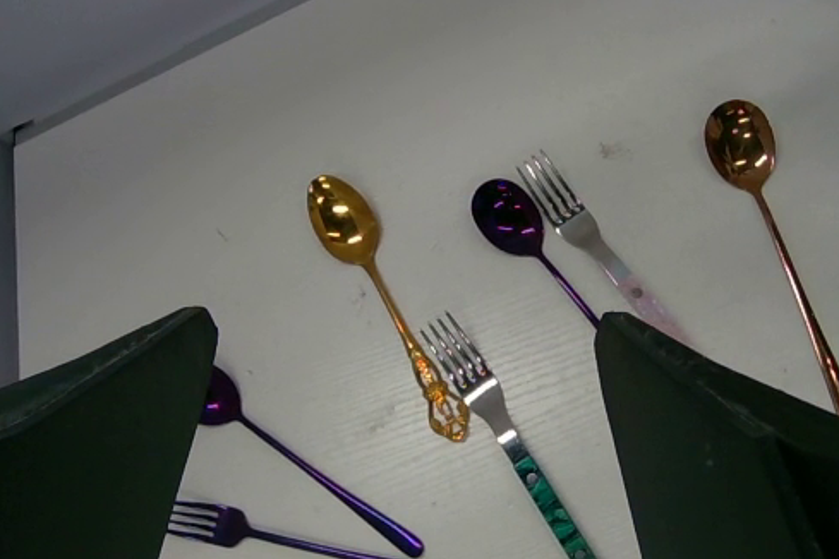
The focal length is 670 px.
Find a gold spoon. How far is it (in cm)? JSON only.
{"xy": [342, 218], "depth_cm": 45.7}
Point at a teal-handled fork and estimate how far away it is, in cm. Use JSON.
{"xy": [457, 352], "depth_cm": 42.2}
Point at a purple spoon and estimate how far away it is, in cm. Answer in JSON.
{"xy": [223, 398], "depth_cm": 44.5}
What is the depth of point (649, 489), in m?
0.115
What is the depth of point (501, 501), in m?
0.382
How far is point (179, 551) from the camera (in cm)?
42.8
